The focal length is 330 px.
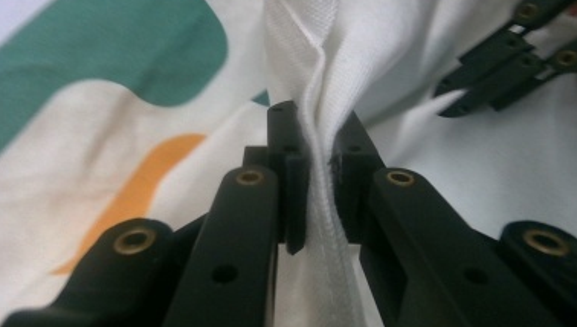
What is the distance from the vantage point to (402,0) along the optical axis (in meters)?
0.124

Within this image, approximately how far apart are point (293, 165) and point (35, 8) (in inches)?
10.18

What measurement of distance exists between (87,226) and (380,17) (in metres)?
0.172

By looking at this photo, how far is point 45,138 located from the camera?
0.630 ft

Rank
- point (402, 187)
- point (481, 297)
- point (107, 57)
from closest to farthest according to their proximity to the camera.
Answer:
point (481, 297), point (402, 187), point (107, 57)

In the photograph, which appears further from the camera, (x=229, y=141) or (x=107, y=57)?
(x=107, y=57)

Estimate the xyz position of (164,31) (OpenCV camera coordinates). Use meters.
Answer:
(-0.082, -0.088, 0.217)

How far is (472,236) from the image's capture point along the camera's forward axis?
61 mm

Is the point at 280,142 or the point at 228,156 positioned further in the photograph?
the point at 228,156

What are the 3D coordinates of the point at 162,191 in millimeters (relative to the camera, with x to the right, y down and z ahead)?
(-67, 15, 176)

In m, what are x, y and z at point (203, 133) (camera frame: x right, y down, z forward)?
(-0.050, -0.017, 0.193)

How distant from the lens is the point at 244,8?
0.733 ft

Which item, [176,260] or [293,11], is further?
[293,11]

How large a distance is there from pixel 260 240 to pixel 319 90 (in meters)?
0.059

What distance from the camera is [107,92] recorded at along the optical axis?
202 millimetres

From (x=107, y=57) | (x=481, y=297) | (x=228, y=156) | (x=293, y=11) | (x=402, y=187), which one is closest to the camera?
(x=481, y=297)

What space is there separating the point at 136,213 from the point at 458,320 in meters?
0.165

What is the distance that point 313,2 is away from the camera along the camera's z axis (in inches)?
4.26

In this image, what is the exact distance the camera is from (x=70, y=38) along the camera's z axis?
21.9cm

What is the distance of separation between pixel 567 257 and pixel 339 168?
48mm

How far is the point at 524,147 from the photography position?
0.164 meters

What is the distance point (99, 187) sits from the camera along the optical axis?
0.181m

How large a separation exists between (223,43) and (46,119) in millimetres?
118
